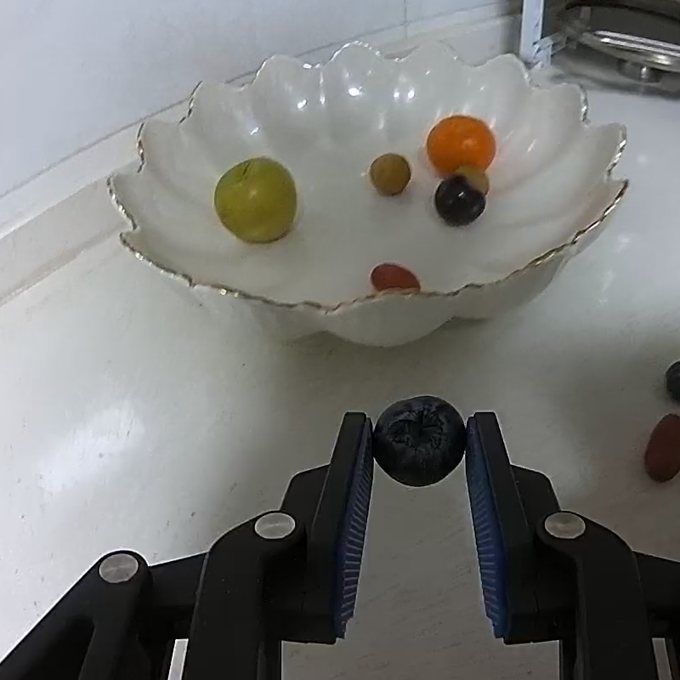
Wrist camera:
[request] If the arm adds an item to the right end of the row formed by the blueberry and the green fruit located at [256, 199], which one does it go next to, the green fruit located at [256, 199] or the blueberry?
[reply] the blueberry
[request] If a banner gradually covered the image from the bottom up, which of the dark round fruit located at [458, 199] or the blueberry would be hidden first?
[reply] the blueberry
